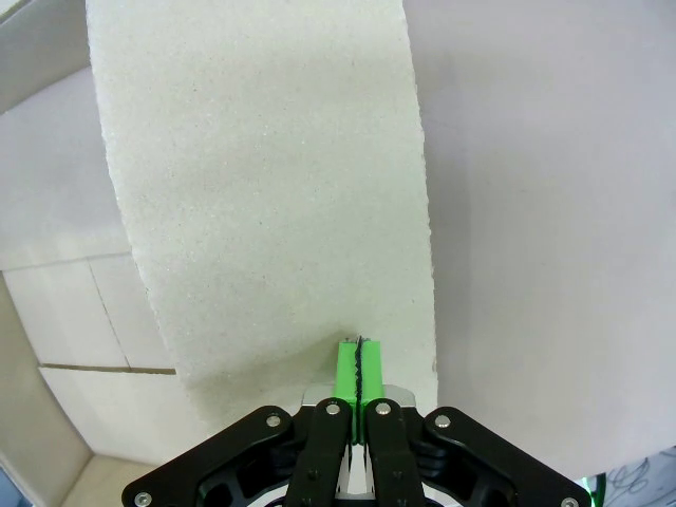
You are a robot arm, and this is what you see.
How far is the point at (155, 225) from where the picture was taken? 112 millimeters.
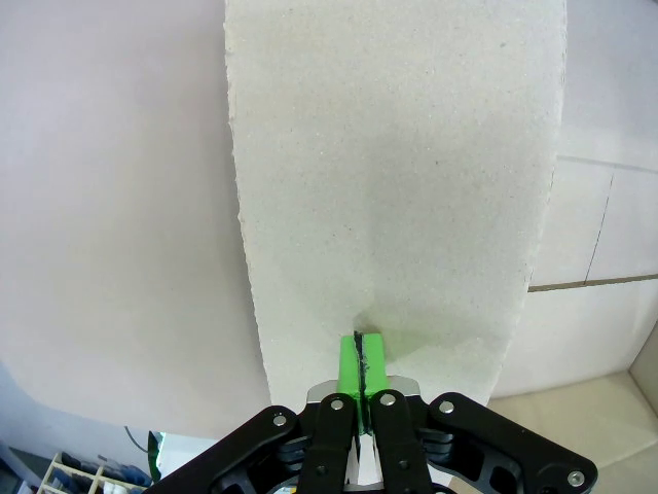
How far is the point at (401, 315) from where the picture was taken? 135 millimeters.
